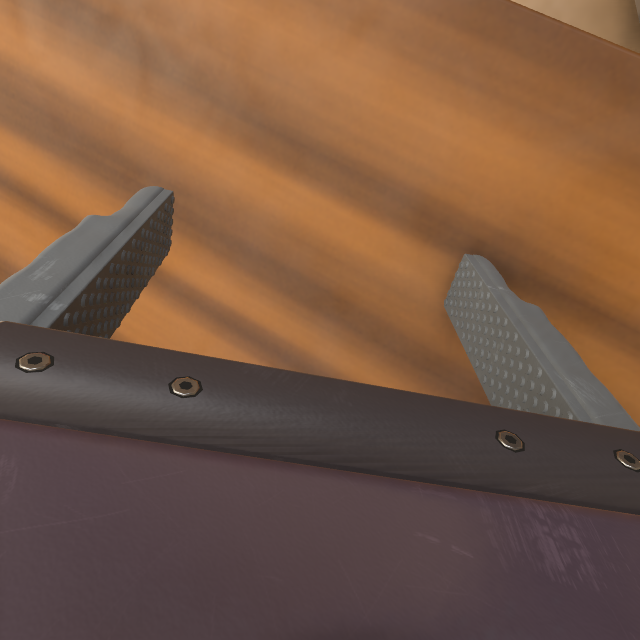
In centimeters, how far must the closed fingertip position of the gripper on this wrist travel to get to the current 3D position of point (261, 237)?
4.4

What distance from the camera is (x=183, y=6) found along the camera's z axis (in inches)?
7.85

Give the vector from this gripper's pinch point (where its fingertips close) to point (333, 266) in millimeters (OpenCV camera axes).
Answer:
(7, 3, 27)

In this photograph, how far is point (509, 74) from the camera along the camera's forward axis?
171mm

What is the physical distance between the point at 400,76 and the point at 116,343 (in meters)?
0.16

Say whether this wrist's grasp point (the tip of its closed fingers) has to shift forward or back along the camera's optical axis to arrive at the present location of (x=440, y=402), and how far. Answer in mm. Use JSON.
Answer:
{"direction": "back", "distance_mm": 105}

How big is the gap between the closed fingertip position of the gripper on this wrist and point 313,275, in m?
0.03

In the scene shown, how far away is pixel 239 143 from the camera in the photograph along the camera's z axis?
208mm

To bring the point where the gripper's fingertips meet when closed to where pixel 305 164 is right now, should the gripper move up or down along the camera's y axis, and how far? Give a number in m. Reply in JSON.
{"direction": "up", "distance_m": 0.040}

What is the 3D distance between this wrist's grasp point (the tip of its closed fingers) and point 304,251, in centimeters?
3.0

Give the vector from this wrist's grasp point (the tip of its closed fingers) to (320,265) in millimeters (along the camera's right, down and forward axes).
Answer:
(1, 2, 28)

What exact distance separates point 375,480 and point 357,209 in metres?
0.15

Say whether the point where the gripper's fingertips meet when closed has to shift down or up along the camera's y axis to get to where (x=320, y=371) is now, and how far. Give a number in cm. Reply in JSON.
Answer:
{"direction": "down", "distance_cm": 5.1}

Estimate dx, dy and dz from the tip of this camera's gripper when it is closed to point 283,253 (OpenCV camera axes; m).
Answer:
(-0.016, -0.004, 0.032)

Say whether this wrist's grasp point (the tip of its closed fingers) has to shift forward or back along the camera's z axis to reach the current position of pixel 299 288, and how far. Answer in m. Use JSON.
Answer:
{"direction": "forward", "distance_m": 0.035}

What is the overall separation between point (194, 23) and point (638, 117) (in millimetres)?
175

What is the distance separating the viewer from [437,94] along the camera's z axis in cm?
17.9

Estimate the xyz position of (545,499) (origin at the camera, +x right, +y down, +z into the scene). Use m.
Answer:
(0.031, 0.025, 0.066)

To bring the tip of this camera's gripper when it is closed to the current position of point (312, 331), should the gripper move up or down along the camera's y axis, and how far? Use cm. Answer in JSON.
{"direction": "down", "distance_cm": 3.2}

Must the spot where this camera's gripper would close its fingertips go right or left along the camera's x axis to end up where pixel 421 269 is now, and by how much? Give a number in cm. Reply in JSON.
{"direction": "right", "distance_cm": 4.3}
